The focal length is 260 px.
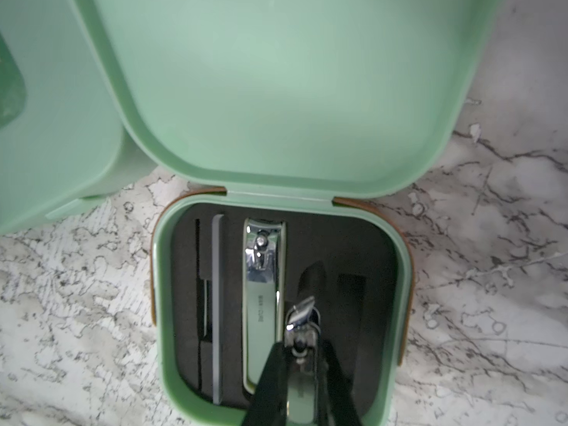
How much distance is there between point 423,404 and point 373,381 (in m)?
0.038

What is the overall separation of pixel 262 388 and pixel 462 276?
9.8 centimetres

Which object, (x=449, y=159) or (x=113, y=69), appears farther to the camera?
(x=449, y=159)

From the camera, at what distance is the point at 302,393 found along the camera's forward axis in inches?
3.50

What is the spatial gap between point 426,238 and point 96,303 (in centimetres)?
17.6

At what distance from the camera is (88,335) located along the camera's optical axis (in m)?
0.158

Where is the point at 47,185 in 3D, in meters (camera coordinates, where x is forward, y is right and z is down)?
(0.110, -0.093, -0.010)

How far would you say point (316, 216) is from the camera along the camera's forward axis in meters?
0.104

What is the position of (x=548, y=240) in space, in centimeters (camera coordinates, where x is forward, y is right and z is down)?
(10.3, 11.4, 1.1)

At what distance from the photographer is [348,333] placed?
113mm

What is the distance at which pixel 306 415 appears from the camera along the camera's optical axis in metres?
0.089

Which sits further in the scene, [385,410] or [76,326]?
[76,326]

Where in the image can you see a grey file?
(217, 308)

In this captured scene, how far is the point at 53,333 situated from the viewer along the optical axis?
16.2 cm

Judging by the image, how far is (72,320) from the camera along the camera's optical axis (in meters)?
0.158

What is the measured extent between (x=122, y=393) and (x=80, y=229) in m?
0.093

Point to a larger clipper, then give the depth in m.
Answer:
(263, 288), 0.115 m

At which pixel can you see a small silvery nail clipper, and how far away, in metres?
(302, 319), 0.095 metres

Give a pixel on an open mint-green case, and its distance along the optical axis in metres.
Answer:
(159,308), 0.122 metres

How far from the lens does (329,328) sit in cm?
11.5

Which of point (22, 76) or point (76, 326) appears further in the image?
point (76, 326)
